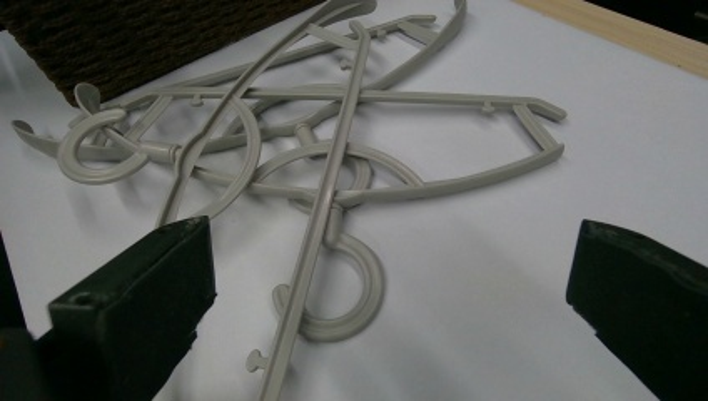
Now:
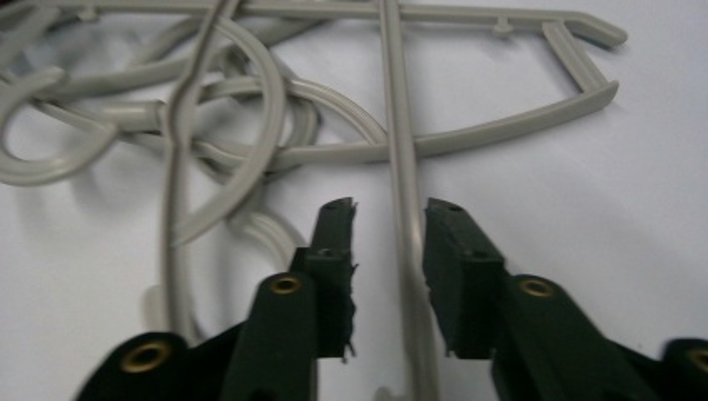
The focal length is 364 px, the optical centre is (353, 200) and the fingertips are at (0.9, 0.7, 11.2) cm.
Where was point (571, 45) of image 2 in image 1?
[533, 120]
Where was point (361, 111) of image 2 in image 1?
[402, 165]
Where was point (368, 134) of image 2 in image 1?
[409, 181]
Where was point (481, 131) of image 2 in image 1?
[482, 176]
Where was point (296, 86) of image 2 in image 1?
[355, 149]
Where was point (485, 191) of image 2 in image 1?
[488, 215]
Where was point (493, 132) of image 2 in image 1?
[489, 177]
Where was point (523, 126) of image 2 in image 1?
[509, 172]
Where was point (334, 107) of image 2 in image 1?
[383, 163]
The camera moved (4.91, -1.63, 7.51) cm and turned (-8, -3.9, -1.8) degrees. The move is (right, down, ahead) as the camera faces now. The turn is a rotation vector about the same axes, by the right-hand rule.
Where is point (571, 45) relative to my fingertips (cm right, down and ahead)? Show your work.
Same point in image 1: (533, 120)
Lens distortion: small
With the camera's turn undone = (533, 120) rotated by (8, 3.9, 1.8) degrees = (577, 67)
Disparity in y = 67 − 45 = 22 px
Pixels from centre = 67 − 200 = -133 px
Depth = (focal length × move down − pixels from centre × move ahead) ÷ disparity = (364 × (-1.63) − (-133) × 7.51) ÷ 22 = (-593.32 − (-998.83)) ÷ 22 = 405.51 ÷ 22 = 18.4 cm
Right of the camera = (x − centre x) × depth ÷ focal length = (571 − 353) × 18.4 ÷ 364 = 11.0 cm
Down from the camera = (y − centre y) × depth ÷ focal length = (45 − 200) × 18.4 ÷ 364 = -7.8 cm
Offset = (right, down, depth) − fingertips = (11.0, -7.8, 18.4) − (0.9, 0.7, 11.2) = (10.1, -8.5, 7.2) cm
Between the fingers? no
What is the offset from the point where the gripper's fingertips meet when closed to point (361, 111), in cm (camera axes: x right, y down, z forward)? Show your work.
Same point in image 1: (402, 165)
Lens distortion: small
With the camera's turn undone = (402, 165) rotated by (8, 3.9, 1.8) degrees = (431, 114)
Disparity in x = 431 − 361 = 70 px
Pixels from centre = 431 − 353 = 78 px
Depth = (focal length × move right − pixels from centre × move ahead) ÷ disparity = (364 × 4.91 − 78 × 7.51) ÷ 70 = (1787.24 − 585.78) ÷ 70 = 1201.46 ÷ 70 = 17.2 cm
Right of the camera = (x − centre x) × depth ÷ focal length = (361 − 353) × 17.2 ÷ 364 = 0.4 cm
Down from the camera = (y − centre y) × depth ÷ focal length = (111 − 200) × 17.2 ÷ 364 = -4.2 cm
Offset = (right, down, depth) − fingertips = (0.4, -4.2, 17.2) − (0.9, 0.7, 11.2) = (-0.5, -4.9, 6.0) cm
Between the fingers? no
